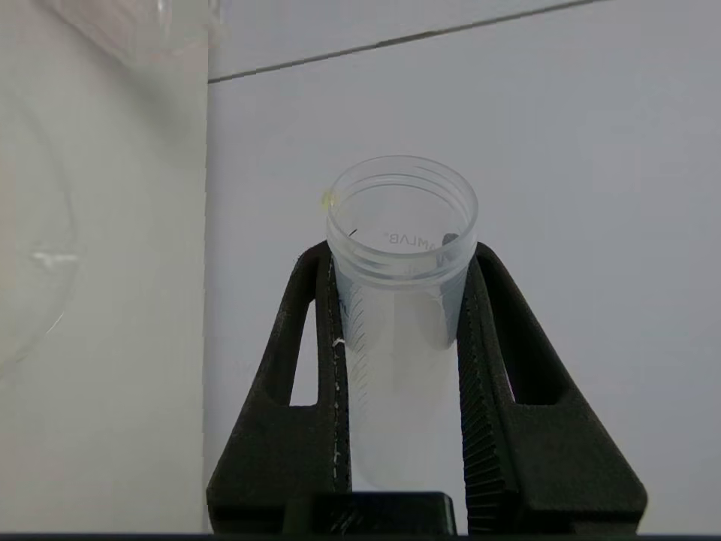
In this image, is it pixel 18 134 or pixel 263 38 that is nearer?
pixel 18 134

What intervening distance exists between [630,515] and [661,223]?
0.282 m

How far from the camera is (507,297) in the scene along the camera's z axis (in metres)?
0.144

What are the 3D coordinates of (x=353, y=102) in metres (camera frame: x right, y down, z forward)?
(-0.006, -0.133, 0.390)

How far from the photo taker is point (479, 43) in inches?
14.53

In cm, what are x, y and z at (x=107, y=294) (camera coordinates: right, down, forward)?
(-15.0, 1.4, 28.8)

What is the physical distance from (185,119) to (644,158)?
0.336 m

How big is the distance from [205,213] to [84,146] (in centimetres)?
13.4

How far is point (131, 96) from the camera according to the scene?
0.326 meters

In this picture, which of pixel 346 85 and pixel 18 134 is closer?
pixel 18 134

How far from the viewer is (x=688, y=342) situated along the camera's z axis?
30.4 centimetres

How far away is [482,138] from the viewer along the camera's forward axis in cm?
35.8

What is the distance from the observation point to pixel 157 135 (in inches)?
13.75

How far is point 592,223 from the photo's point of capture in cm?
32.9

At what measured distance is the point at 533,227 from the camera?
13.34 inches

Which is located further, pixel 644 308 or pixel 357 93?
pixel 357 93

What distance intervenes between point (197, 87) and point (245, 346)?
21.8 cm
